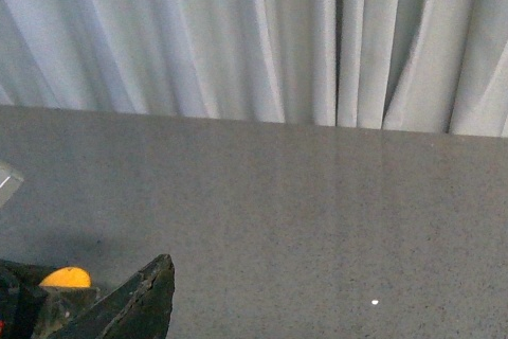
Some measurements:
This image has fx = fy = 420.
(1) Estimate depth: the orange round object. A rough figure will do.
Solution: roughly 33 cm
